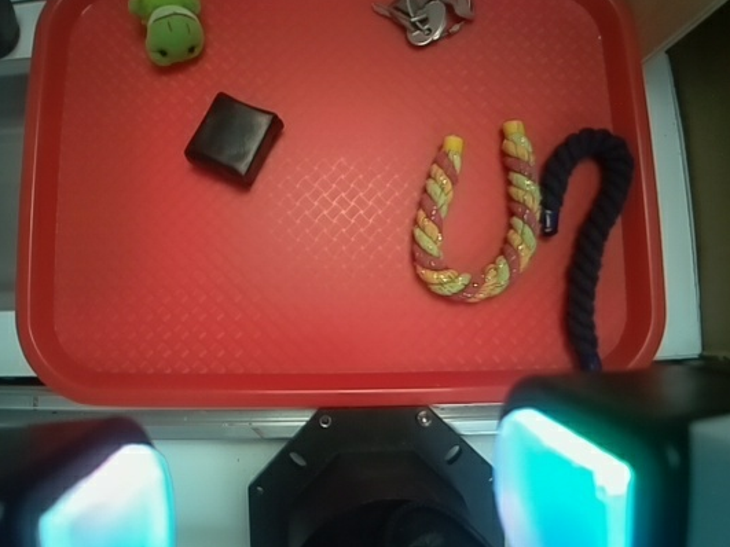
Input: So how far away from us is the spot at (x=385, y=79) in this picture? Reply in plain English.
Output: The camera is separated from the spot at (x=385, y=79) by 30.1 cm.
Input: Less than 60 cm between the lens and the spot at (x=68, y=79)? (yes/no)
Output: yes
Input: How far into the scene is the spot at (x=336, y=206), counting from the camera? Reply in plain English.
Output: The spot at (x=336, y=206) lies at roughly 28.8 cm from the camera.
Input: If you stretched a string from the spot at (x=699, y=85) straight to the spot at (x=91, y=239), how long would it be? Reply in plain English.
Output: A string stretched from the spot at (x=699, y=85) to the spot at (x=91, y=239) would measure 42.1 cm.
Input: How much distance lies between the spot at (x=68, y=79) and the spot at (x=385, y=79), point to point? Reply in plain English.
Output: In the real scene, the spot at (x=68, y=79) and the spot at (x=385, y=79) are separated by 21.3 cm, point to point.
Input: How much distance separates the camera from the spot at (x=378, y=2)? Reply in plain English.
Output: From the lens, the spot at (x=378, y=2) is about 30.7 cm away.
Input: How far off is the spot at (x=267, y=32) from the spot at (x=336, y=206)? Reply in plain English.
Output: The vector from the spot at (x=336, y=206) to the spot at (x=267, y=32) has a length of 12.9 cm.
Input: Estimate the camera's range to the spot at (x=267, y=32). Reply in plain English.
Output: The spot at (x=267, y=32) is at a depth of 29.9 cm.
